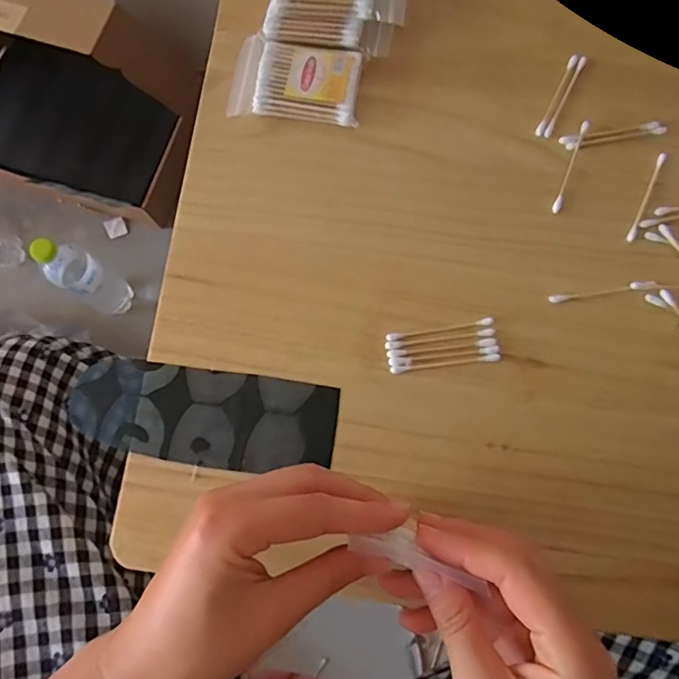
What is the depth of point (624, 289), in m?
0.344
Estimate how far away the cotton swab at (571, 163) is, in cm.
36.4
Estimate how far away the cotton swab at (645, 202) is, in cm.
36.0
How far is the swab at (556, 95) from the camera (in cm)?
37.7
